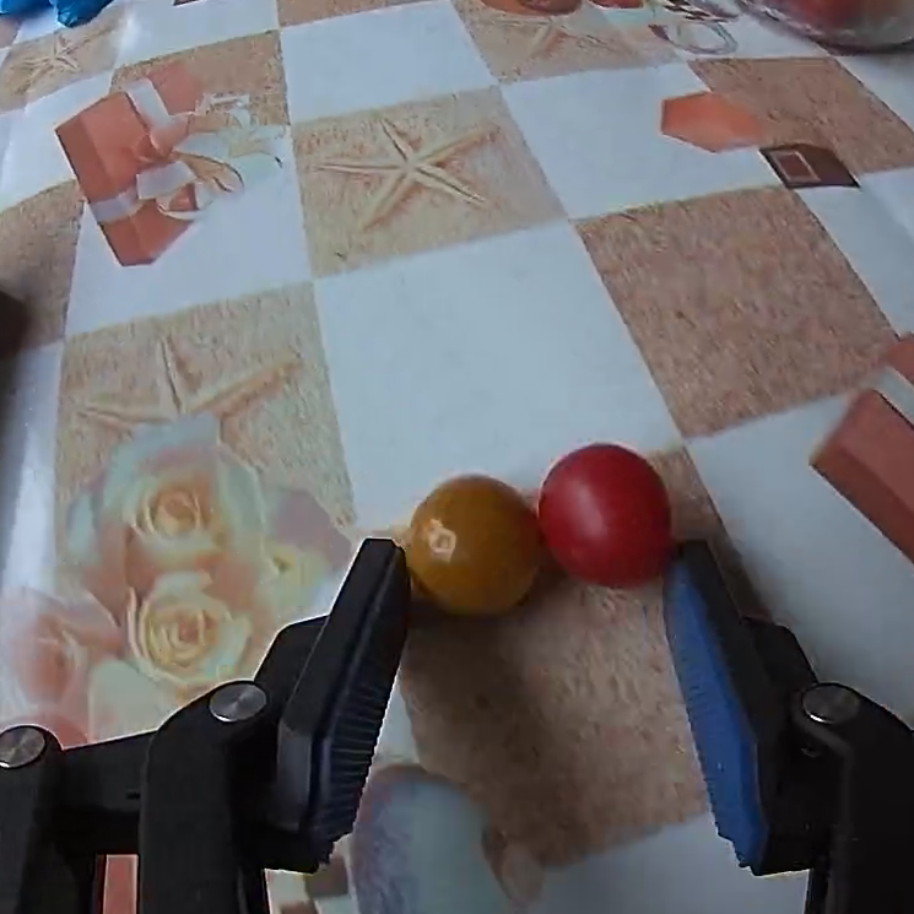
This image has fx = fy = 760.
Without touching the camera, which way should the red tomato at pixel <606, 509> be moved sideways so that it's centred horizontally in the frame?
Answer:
left
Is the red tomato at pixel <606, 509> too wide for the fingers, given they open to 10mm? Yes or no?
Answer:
yes
